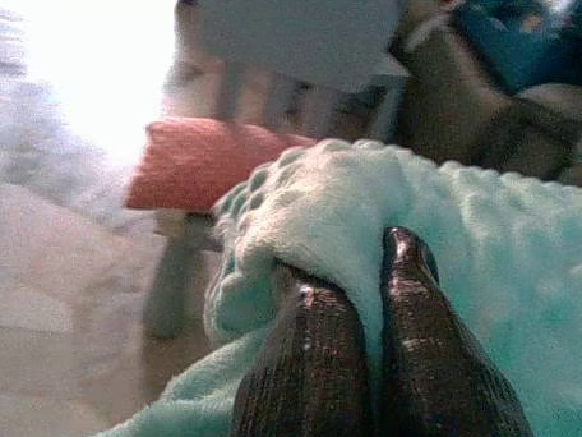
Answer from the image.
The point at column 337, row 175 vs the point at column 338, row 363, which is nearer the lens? The point at column 338, row 363
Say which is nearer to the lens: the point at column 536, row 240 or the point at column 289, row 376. The point at column 289, row 376
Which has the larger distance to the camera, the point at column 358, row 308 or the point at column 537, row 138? The point at column 537, row 138
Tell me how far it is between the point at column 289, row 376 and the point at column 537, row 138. 104.8cm
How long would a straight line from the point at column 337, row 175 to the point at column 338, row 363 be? 5.6cm
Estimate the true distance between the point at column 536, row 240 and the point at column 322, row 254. 7.1cm
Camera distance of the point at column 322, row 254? 8.3cm
